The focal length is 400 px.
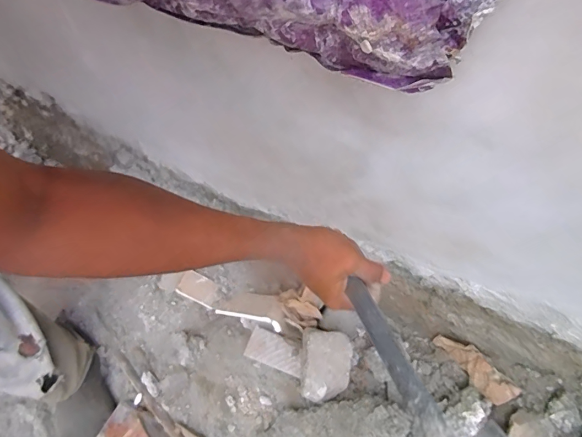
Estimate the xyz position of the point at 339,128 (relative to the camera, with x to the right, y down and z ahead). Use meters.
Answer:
(0.054, -0.100, 0.441)

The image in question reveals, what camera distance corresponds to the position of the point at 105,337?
808mm

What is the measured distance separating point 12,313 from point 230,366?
371 millimetres

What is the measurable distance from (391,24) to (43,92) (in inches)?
28.73

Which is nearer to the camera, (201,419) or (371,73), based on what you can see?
(371,73)

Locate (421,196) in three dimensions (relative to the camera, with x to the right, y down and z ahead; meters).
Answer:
(0.152, -0.026, 0.460)

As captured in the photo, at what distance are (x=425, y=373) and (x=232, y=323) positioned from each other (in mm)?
371

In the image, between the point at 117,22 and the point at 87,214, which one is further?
the point at 117,22

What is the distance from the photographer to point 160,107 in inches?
23.06

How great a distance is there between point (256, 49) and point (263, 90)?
0.054 metres

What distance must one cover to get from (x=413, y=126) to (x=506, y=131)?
0.083 m

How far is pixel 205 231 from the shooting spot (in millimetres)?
363

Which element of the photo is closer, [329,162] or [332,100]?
[332,100]

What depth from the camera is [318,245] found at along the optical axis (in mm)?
409

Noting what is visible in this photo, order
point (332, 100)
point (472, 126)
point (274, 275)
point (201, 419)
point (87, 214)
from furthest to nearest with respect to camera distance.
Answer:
point (274, 275) → point (201, 419) → point (332, 100) → point (472, 126) → point (87, 214)

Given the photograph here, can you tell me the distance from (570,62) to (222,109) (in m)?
0.373

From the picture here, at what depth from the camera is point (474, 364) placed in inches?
25.81

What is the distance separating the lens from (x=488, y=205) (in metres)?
0.418

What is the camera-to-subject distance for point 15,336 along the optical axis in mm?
662

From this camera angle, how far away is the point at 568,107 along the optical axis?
1.001 ft

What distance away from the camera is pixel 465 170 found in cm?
40.0

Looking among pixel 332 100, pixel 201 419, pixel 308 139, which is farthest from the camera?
pixel 201 419

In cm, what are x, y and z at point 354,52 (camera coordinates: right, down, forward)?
(5.1, -13.2, 31.5)
